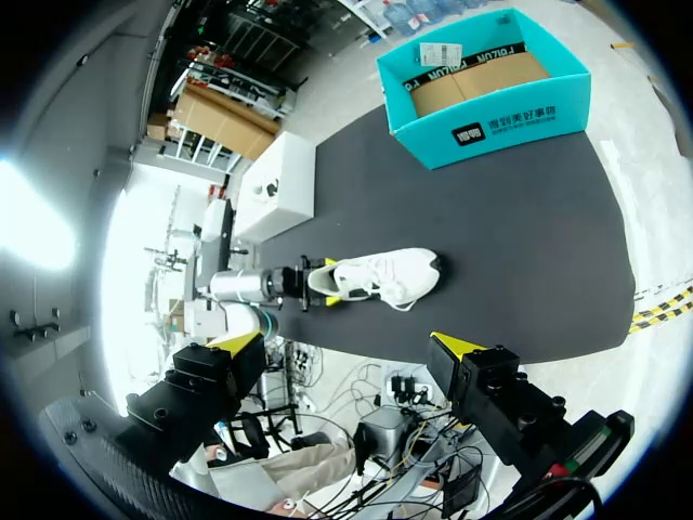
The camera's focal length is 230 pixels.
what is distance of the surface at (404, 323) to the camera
464 millimeters.
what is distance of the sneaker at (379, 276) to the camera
428 millimeters.
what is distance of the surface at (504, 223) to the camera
346 millimeters.
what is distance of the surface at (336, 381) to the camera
1571 millimeters.
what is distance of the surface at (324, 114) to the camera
2312 millimeters.
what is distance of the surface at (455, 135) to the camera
339 millimeters.
